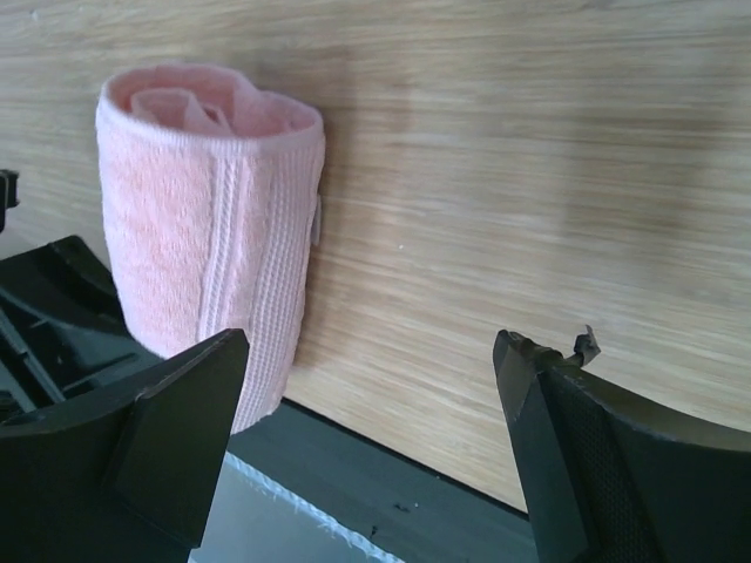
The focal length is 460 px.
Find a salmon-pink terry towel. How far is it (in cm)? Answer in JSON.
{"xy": [212, 158], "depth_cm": 17.2}
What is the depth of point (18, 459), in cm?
5.9
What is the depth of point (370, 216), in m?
0.226
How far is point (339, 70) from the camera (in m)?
0.200
